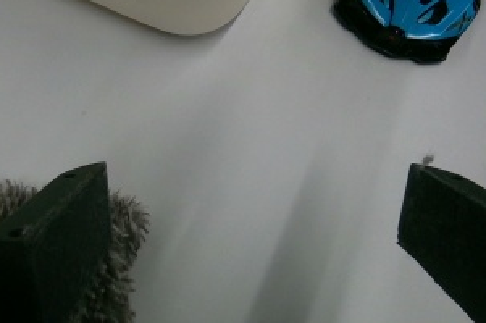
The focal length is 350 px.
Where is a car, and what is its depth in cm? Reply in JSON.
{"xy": [409, 4], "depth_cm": 17.8}
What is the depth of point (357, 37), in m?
0.19
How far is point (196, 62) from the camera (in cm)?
17.2
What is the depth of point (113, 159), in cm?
14.6
